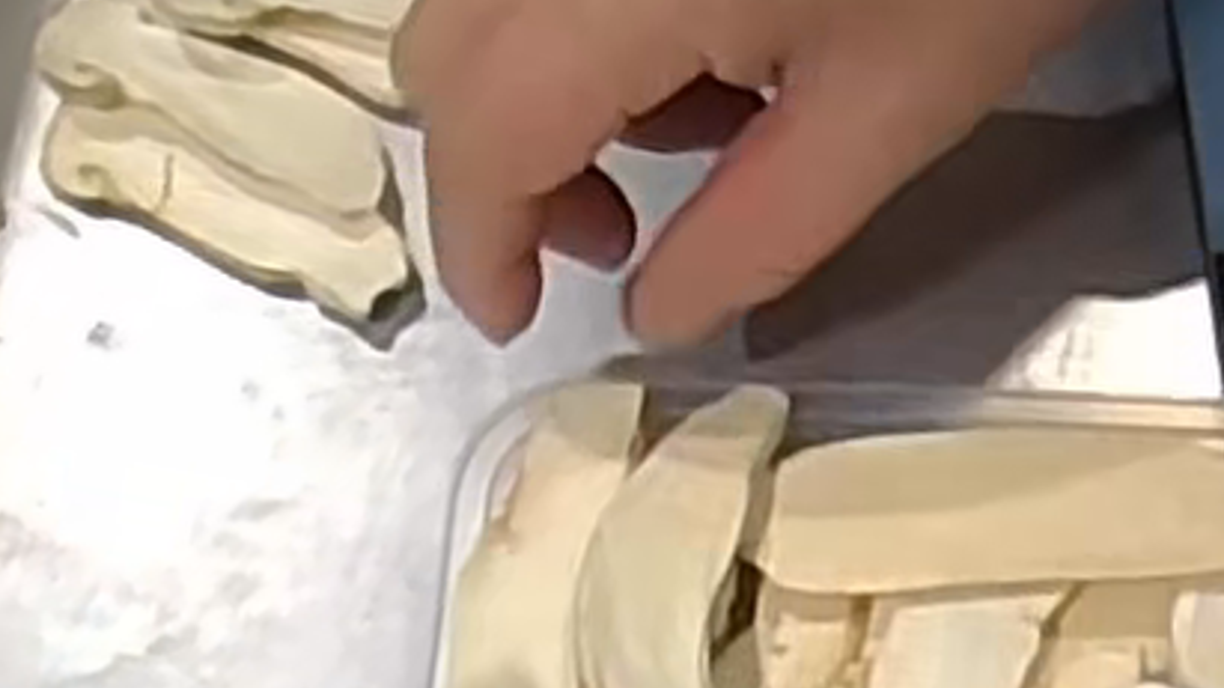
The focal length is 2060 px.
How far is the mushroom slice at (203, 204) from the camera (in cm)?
35.1
